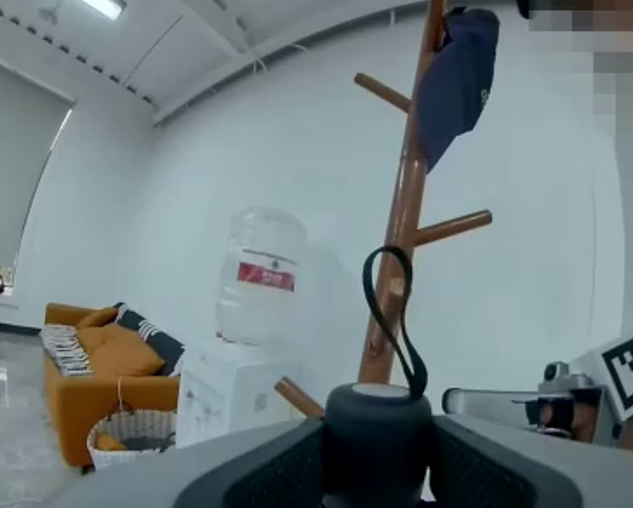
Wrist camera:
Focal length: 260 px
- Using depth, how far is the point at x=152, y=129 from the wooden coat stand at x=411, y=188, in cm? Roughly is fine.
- About 400 centimeters.
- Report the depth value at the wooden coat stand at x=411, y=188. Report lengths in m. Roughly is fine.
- The wooden coat stand at x=411, y=188 sits about 0.26 meters away.
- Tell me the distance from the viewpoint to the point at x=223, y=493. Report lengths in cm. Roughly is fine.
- About 5 centimeters from the camera.
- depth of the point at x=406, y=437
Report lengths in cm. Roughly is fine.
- Close to 8 centimeters.
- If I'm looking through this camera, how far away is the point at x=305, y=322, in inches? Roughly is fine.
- It's about 39 inches away.
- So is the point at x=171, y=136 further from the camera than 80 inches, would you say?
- yes
